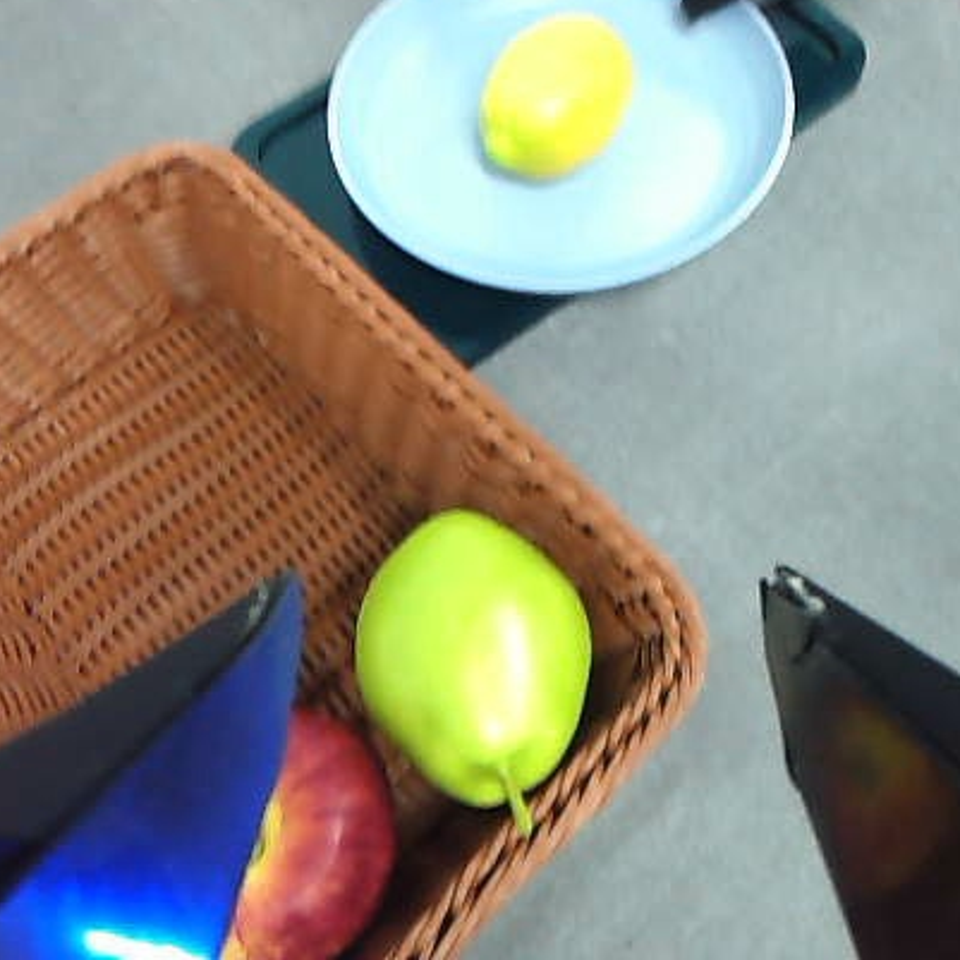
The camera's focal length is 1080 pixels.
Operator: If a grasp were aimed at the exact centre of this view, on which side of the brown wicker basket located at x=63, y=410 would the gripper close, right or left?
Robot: right
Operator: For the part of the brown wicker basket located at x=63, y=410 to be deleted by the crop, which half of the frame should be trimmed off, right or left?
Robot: left
